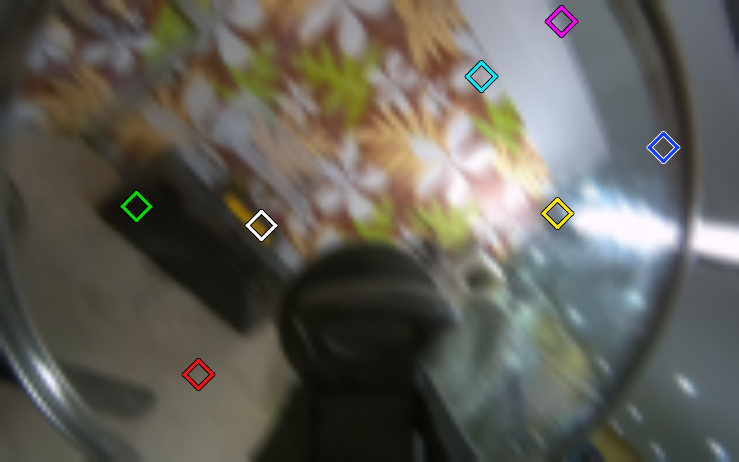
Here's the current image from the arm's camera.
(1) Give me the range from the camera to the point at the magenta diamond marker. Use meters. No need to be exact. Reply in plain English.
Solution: About 0.78 m.
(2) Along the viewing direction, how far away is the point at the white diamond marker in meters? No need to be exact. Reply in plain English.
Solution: The camera is 0.66 m from the point at the white diamond marker.
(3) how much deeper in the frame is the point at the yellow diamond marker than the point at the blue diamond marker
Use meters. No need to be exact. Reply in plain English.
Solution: By about 0.74 m.
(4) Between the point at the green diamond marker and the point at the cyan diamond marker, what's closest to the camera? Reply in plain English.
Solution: The point at the green diamond marker is nearer.
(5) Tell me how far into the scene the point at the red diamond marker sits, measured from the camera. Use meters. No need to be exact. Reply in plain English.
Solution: Somewhere near 0.46 m.
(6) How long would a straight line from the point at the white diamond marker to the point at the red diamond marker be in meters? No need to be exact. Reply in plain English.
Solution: Estimated: 0.32 m.
